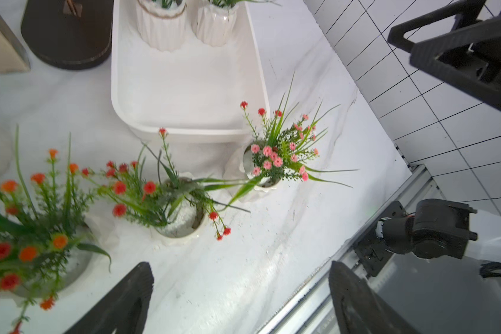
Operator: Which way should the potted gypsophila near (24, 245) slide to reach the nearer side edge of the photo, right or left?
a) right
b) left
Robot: b)
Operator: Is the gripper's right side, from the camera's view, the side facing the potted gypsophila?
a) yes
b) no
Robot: b)
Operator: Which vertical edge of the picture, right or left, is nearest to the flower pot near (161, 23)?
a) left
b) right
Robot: a)
